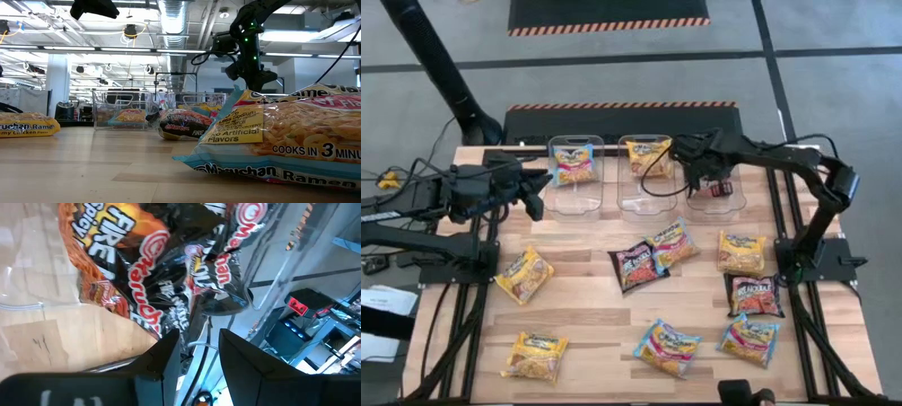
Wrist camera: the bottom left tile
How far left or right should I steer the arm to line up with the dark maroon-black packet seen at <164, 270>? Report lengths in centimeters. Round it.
left 2 cm
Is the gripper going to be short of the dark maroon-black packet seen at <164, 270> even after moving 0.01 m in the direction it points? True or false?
true
